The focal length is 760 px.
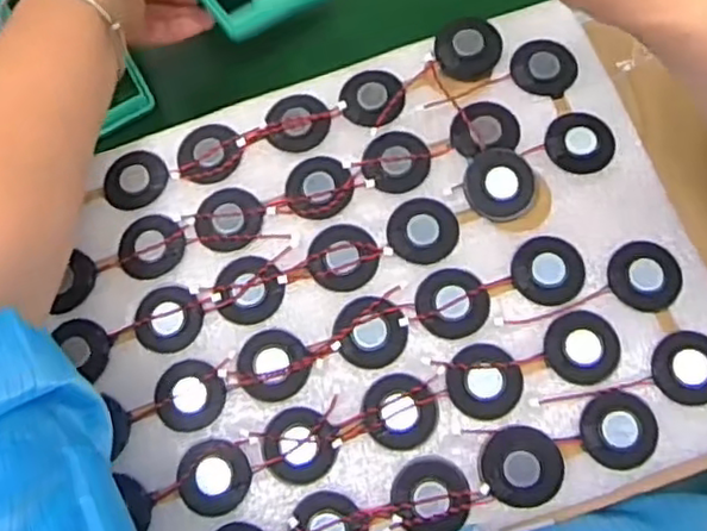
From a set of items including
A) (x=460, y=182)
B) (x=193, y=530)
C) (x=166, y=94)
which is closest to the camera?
(x=193, y=530)

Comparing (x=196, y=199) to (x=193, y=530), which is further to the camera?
(x=196, y=199)

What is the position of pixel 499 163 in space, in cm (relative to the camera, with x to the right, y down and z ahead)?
(7.2, -5.0, 37.3)

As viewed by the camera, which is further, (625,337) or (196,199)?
(196,199)

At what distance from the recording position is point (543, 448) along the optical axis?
1.093ft

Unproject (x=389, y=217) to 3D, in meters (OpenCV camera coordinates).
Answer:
(0.018, -0.024, 0.375)

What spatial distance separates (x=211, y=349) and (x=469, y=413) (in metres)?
0.13

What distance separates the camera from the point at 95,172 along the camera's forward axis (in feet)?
1.30

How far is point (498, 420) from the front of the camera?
34.3cm

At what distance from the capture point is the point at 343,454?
1.131 ft

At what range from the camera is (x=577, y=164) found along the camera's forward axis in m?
0.38

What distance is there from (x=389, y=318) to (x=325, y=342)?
33 millimetres

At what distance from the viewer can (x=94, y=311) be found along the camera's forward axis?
0.38 metres

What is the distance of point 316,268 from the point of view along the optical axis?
1.217ft

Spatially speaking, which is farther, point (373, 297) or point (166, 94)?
point (166, 94)

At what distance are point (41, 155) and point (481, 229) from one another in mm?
208

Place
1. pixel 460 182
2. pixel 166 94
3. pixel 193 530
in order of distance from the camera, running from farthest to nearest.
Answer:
pixel 166 94 > pixel 460 182 > pixel 193 530

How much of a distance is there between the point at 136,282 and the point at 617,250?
9.34 inches

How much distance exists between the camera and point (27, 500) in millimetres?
245

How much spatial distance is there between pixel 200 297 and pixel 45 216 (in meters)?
0.08

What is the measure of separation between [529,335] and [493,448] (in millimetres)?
55

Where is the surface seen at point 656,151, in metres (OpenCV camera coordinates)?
(0.189, -0.071, 0.472)

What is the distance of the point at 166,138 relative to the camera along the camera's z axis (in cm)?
40.1
